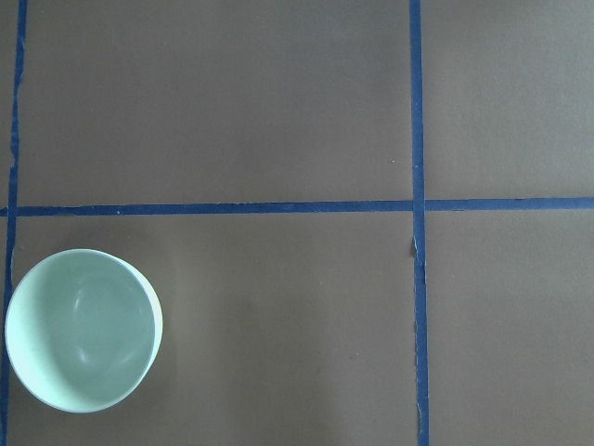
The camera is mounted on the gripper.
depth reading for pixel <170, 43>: 16.8 inches.
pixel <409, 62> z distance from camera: 15.9 inches.
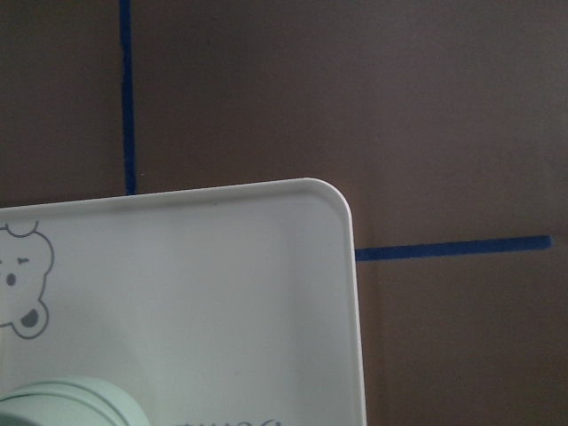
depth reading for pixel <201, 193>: 13.1 inches.
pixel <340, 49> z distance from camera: 13.2 inches.
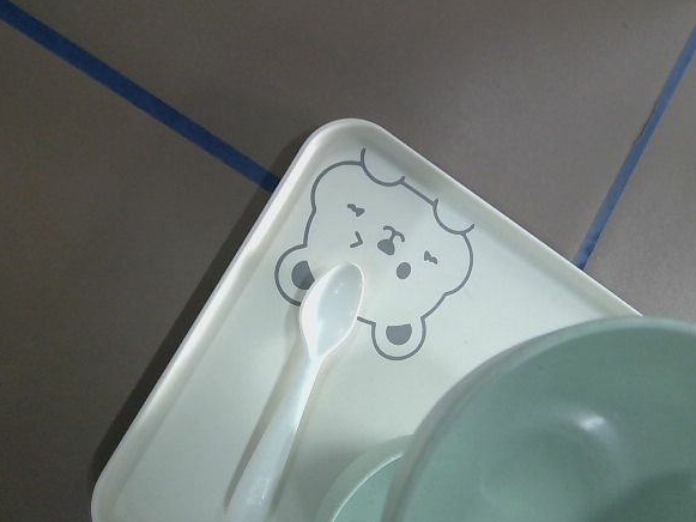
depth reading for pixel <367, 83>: 12.8 inches.
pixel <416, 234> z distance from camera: 13.2 inches.
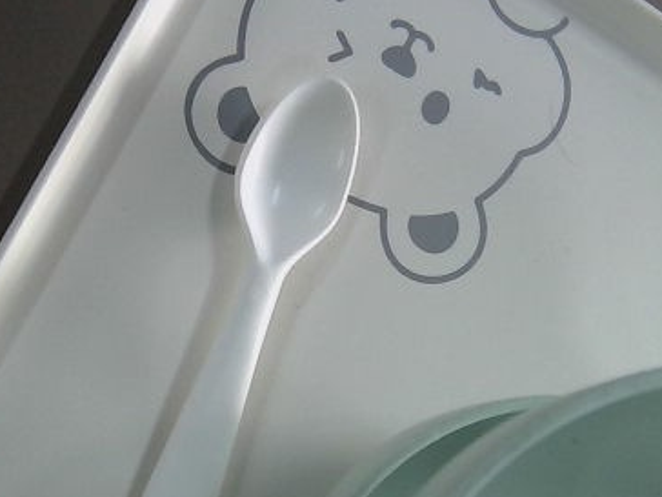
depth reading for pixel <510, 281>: 10.6 inches.
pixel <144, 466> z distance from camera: 9.1 inches.
